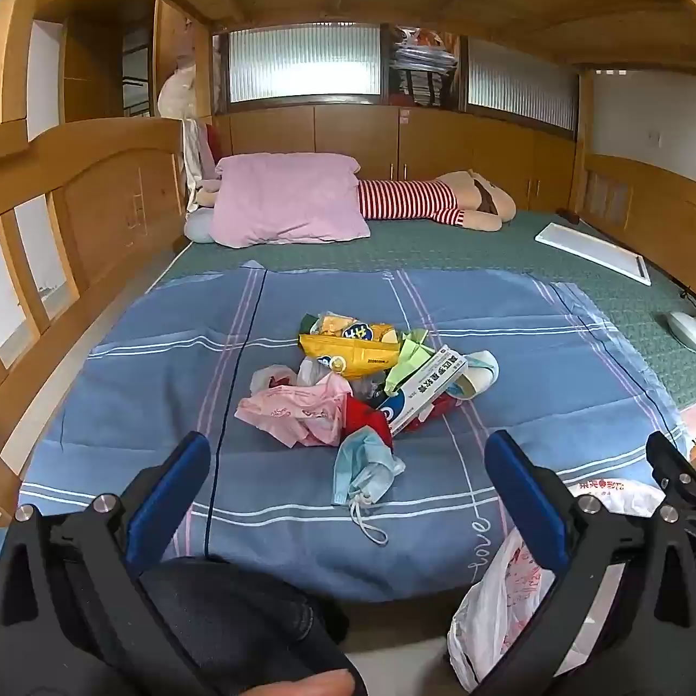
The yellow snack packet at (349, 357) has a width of 4.4 cm.
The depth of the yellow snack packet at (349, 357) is 37.0 cm.
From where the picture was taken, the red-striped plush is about 113.0 cm away.
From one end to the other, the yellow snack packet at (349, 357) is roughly 10.4 cm.
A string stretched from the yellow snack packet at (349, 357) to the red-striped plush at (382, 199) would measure 93.8 cm.
